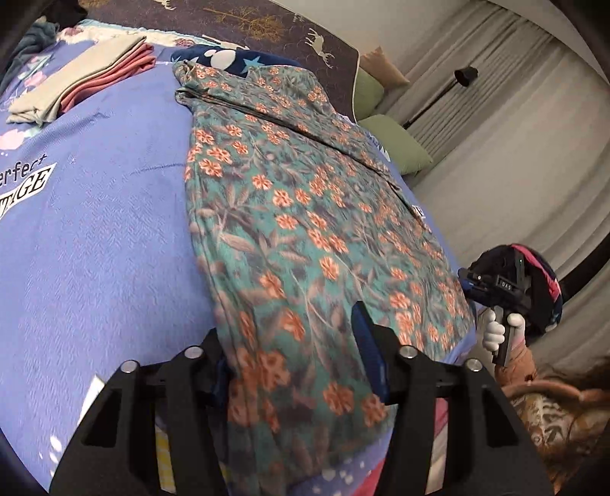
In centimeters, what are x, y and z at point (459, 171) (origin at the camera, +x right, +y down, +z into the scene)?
(99.4, -49.0, 119.5)

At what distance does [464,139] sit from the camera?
3.696 ft

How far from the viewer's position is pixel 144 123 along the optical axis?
155mm

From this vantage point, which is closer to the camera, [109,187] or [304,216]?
[109,187]

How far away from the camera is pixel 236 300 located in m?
0.11

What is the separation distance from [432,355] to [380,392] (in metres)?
0.15

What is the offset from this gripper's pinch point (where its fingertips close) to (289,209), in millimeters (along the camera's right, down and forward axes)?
(-10, -65, 50)

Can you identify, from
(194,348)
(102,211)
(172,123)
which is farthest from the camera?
(172,123)

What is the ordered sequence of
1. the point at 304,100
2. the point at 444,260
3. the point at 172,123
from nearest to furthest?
the point at 172,123 → the point at 444,260 → the point at 304,100

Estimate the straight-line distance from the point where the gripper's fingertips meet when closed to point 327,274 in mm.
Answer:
35

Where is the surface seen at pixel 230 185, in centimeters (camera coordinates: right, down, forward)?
(-5.2, -4.5, 15.9)

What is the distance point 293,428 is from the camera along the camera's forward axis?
0.08m

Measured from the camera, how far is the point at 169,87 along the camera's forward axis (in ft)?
0.70

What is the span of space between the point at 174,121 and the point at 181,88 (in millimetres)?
73

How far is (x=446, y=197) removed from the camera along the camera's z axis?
4.210 ft

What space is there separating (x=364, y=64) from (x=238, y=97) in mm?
1536

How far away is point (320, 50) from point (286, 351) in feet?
5.01

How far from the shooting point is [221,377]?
0.235 feet

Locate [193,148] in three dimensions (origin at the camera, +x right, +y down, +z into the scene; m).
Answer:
(-0.086, -0.078, 0.158)

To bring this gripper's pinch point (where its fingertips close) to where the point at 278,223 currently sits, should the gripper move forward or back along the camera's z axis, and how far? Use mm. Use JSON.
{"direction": "forward", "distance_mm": 33}

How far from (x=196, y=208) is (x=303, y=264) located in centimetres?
7.5

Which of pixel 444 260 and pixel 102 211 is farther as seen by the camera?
pixel 444 260

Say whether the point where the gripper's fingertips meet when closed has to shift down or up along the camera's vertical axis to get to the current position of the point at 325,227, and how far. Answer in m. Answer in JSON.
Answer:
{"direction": "up", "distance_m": 0.052}

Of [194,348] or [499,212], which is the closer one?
[194,348]

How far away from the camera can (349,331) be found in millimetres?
136

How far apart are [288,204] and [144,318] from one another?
134 mm

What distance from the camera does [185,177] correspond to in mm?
145
